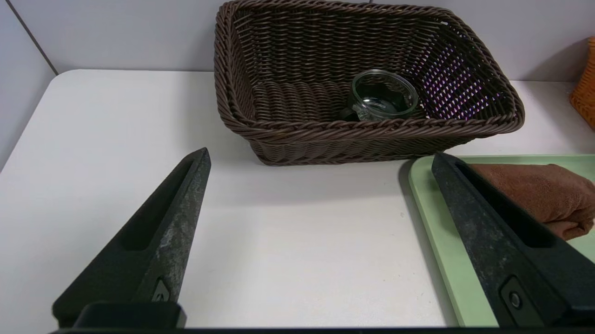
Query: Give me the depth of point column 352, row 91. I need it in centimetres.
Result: Maybe 34 centimetres.
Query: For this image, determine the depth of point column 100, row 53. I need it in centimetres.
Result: Maybe 38 centimetres.
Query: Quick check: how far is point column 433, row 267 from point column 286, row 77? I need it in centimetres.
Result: I get 29 centimetres.
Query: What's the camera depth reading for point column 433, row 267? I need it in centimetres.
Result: 29 centimetres from the camera.
